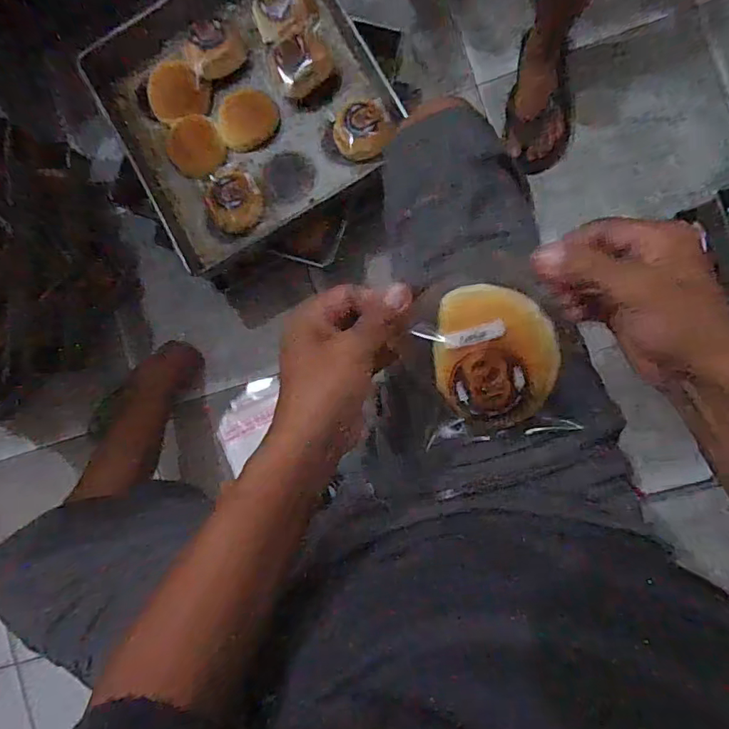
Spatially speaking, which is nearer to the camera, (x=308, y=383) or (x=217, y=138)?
(x=308, y=383)

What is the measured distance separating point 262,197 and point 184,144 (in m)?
0.155

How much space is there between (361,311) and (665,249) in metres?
0.197

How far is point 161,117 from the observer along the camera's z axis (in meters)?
0.804

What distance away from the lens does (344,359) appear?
0.358m

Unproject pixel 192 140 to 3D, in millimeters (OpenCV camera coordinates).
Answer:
(-278, -361, 825)

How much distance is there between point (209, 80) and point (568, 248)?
718 mm

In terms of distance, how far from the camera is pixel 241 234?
31.99 inches

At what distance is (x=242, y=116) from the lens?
83.6cm

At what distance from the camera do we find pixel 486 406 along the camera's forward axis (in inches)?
14.16

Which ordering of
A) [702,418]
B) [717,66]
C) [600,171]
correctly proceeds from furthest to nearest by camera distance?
1. [600,171]
2. [717,66]
3. [702,418]

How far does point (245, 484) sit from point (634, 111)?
34.52 inches

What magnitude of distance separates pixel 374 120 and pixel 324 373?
23.39 inches

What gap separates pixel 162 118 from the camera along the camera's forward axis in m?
0.805

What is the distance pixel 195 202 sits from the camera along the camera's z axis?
0.846 metres

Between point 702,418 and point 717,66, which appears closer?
point 702,418

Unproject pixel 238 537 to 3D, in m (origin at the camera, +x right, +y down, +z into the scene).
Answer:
(-0.076, 0.104, 0.308)

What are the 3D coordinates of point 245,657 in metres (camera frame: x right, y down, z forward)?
(-0.067, 0.166, 0.289)

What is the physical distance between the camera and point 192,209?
2.763 feet

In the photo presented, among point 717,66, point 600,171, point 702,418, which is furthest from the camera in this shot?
point 600,171

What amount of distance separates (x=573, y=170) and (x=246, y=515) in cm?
85.4

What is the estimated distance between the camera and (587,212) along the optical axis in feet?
2.986

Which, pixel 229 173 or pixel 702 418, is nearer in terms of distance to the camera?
pixel 702 418
